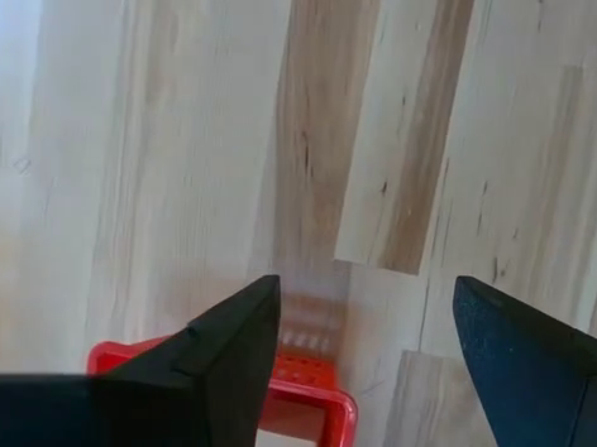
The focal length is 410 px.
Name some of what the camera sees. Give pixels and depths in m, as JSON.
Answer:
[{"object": "red bin", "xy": [297, 376], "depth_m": 0.180}]

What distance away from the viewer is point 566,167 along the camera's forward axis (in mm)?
188

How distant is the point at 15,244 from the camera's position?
0.811 ft

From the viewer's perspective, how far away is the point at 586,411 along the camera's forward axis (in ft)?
0.185

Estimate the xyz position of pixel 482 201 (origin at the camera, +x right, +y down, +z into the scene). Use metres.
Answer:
(0.092, -0.011, 0.197)

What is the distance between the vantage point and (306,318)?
0.219 m

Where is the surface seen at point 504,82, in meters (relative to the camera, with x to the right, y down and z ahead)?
(0.100, -0.069, 0.191)

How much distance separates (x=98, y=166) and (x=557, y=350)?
0.234m

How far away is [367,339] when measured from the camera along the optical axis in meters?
0.213

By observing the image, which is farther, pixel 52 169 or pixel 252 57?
pixel 52 169

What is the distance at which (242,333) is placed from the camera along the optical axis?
0.074 metres

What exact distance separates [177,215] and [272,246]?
0.179 feet

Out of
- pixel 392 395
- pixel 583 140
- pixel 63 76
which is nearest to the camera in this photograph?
pixel 583 140

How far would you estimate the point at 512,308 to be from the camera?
8.2 cm

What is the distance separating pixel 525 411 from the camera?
0.072m

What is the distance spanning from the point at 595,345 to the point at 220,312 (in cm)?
6.9
